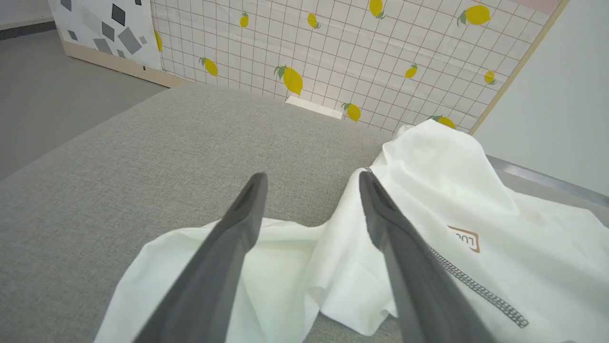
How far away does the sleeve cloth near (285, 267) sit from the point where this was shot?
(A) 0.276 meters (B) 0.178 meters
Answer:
(B) 0.178 meters
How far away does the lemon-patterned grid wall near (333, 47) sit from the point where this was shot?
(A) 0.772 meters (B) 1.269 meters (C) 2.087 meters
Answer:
(A) 0.772 meters
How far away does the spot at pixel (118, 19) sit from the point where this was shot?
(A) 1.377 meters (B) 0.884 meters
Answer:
(B) 0.884 meters
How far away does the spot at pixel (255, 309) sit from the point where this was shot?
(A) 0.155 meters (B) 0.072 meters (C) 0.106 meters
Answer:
(A) 0.155 meters
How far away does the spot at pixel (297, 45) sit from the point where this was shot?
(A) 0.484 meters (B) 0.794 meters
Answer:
(B) 0.794 meters
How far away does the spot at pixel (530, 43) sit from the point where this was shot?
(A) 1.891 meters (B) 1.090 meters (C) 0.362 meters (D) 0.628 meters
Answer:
(D) 0.628 meters
